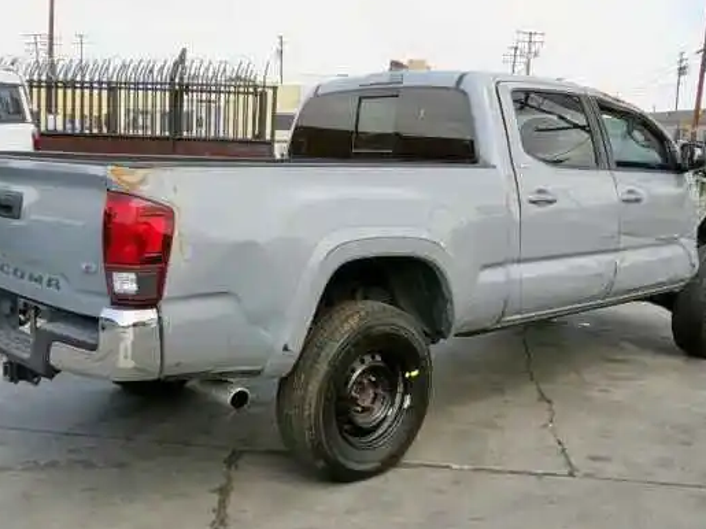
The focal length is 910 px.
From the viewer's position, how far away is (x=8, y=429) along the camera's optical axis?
4872 mm

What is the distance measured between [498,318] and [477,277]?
14.0 inches

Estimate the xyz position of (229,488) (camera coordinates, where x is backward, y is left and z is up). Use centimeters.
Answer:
(-415, 56, -102)

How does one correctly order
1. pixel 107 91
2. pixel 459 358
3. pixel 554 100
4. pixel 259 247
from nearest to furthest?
pixel 259 247 → pixel 554 100 → pixel 459 358 → pixel 107 91

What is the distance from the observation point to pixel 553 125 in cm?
523

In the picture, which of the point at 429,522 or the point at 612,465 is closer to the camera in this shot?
the point at 429,522

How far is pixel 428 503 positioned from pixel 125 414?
200 cm

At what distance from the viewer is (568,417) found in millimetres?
5279

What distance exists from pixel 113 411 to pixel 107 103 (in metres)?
16.0

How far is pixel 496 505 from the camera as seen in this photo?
4022mm

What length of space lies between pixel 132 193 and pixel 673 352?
16.1 feet

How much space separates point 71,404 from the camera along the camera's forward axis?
529cm

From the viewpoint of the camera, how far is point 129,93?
19823 mm

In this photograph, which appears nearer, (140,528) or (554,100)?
(140,528)

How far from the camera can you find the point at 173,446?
184 inches

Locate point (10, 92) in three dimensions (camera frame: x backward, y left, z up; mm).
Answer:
(-11525, 4346, 2182)

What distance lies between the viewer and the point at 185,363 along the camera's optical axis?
356 centimetres

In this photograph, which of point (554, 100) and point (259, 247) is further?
point (554, 100)

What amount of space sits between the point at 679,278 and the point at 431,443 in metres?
2.40

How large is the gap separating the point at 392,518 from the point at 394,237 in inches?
48.4

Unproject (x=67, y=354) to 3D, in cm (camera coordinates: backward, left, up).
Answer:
(-357, 112, -35)

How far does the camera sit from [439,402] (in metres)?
5.54

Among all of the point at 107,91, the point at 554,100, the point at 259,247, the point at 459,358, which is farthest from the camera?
the point at 107,91
